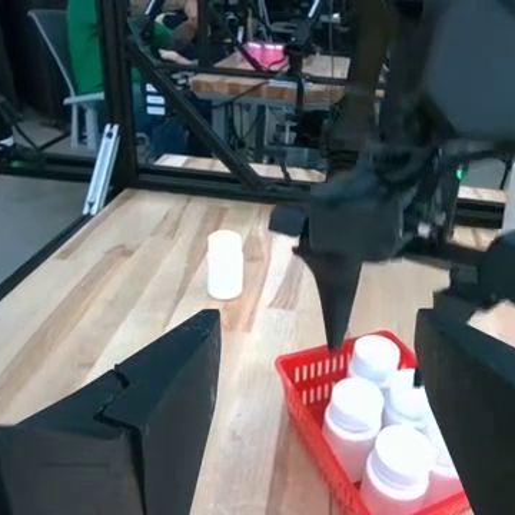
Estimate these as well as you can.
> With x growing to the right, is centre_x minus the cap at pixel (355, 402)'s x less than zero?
Yes.
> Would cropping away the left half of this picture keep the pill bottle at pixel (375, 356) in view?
Yes.
